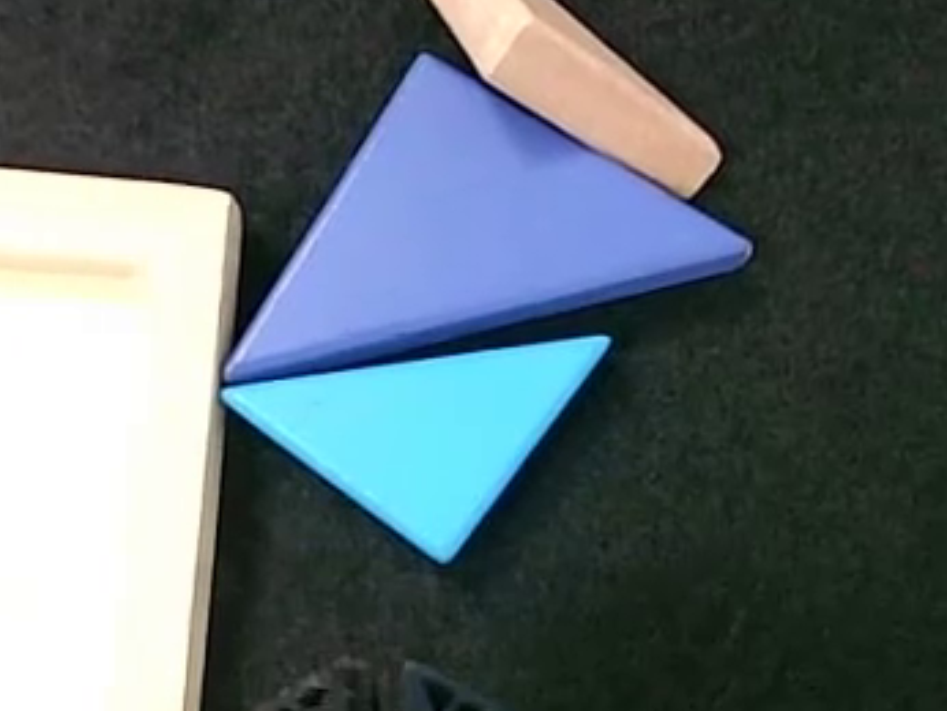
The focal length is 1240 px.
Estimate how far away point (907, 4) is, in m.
0.170
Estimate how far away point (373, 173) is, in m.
0.157
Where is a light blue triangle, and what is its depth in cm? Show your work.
Location: (431, 433)
Endpoints: (415, 362), (443, 562)
Size in pixels = sqrt((443 - 415)^2 + (562 - 362)^2) = 202 px
Real size ≈ 2.5 cm
Depth = focal length * real size / size in pixels = 1240 * 2.5 / 202 = 15.3 cm
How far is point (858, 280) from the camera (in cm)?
16.6
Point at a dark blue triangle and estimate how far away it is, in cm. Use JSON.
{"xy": [469, 228], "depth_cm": 15.7}
